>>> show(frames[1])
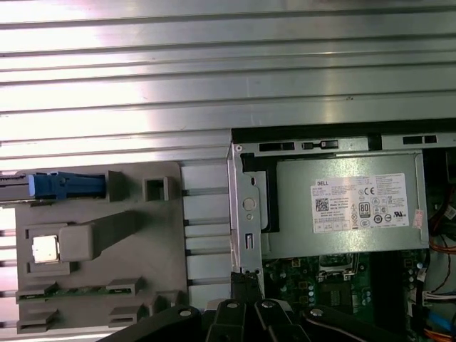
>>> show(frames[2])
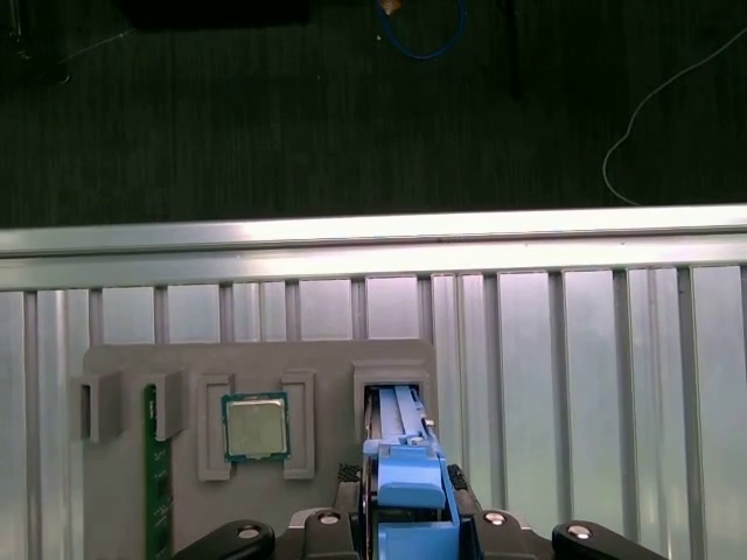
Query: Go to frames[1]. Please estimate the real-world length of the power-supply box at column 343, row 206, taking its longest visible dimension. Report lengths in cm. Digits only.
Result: 11.8
